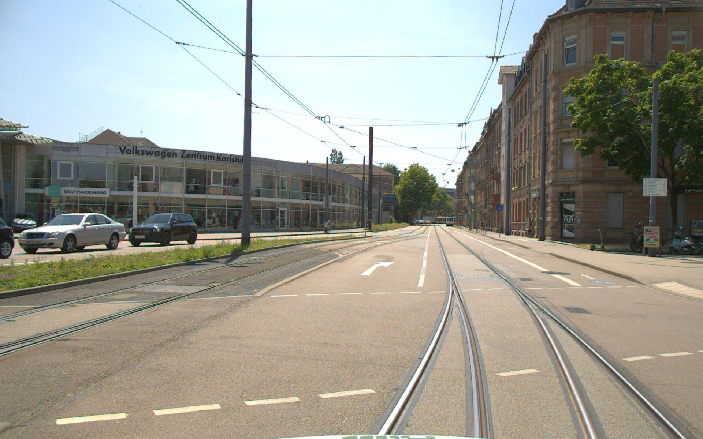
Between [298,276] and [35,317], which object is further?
[298,276]

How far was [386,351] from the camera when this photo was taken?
6.94 meters

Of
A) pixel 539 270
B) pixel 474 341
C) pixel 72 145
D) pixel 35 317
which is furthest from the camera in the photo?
pixel 72 145

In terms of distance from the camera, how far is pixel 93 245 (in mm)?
23995

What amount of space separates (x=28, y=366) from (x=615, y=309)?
9.65 metres

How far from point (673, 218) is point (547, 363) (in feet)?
105

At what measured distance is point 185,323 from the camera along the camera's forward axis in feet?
27.0

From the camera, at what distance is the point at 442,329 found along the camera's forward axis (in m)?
8.67

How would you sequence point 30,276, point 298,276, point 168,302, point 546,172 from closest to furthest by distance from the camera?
point 168,302
point 30,276
point 298,276
point 546,172

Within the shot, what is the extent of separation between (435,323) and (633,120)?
2882cm

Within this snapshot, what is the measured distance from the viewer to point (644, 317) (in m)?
10.3

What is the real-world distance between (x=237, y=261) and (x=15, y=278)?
874 cm

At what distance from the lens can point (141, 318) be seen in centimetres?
872

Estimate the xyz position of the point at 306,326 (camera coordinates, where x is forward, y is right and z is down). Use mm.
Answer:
(8487, -730, 1510)

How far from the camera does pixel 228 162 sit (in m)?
57.3

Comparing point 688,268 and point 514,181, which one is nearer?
point 688,268

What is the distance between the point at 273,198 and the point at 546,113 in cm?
2911

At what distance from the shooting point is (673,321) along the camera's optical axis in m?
10.1

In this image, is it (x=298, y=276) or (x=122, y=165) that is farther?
(x=122, y=165)

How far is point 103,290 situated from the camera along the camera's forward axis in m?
11.7

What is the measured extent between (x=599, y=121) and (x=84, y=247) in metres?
25.8

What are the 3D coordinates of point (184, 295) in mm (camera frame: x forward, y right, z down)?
(11326, -3311, 1454)

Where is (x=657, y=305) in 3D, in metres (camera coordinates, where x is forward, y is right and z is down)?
(12.02, 6.10, 1.73)
